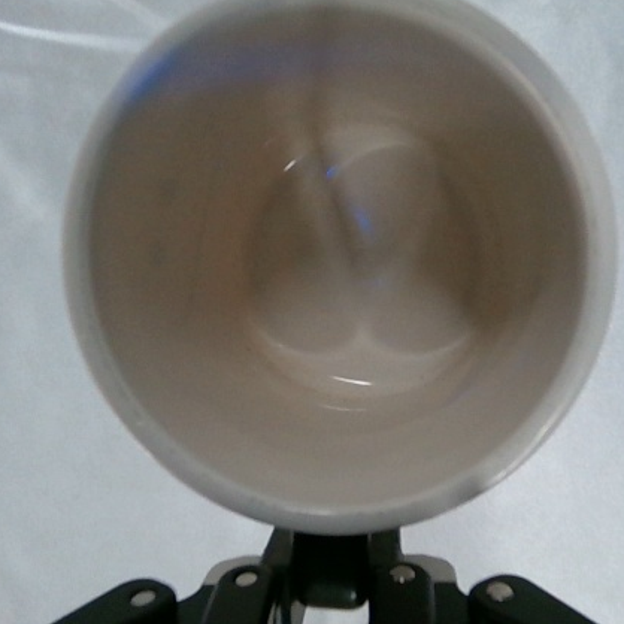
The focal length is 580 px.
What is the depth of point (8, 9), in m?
0.261
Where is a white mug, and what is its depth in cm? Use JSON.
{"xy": [339, 217], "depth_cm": 18.3}
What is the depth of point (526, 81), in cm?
22.1
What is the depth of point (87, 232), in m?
0.115
